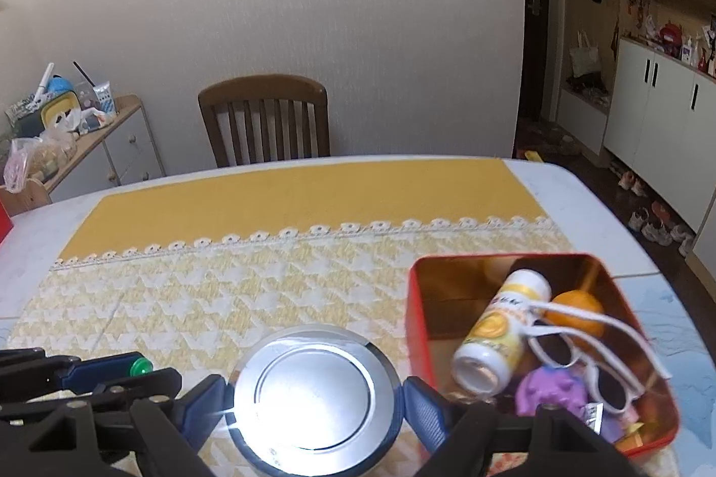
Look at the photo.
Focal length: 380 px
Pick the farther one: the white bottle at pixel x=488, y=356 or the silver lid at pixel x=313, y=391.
white bottle
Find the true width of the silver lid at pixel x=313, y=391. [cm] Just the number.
5.8
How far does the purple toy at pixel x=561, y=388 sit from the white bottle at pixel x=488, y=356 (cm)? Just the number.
5.5
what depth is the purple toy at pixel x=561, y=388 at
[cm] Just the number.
19.7
